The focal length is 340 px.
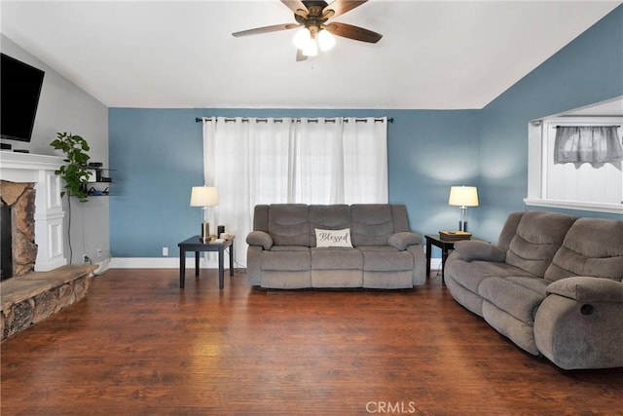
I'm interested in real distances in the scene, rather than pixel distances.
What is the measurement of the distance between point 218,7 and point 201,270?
3.34m

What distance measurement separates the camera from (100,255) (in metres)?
4.66

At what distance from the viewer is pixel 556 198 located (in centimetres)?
340

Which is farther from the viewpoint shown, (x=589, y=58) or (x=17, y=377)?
(x=589, y=58)

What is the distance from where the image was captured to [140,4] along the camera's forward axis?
9.09 ft

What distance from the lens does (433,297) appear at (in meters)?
3.63

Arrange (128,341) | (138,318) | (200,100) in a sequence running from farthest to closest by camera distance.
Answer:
1. (200,100)
2. (138,318)
3. (128,341)

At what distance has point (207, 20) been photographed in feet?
9.79

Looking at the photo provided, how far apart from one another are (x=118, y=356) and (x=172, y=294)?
1369 mm

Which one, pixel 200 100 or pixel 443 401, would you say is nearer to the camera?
pixel 443 401

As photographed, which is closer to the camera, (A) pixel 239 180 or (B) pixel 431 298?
(B) pixel 431 298

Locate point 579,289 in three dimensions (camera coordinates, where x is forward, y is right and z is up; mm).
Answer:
(2059, 1643, -501)

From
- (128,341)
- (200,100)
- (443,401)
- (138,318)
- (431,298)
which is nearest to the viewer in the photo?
(443,401)

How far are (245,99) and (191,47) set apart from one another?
1.26 m

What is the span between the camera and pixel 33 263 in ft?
11.2

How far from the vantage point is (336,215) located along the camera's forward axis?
447cm

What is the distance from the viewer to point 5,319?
2.56 m

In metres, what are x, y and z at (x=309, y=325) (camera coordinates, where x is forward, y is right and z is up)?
(2.87, -0.02, -1.01)

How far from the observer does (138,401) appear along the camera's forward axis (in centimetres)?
186

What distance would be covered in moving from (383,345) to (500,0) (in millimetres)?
2867

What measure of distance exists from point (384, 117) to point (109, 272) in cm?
440

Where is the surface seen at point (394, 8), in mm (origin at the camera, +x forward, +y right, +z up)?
(2811, 696, 1669)

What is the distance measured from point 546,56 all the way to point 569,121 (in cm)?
75
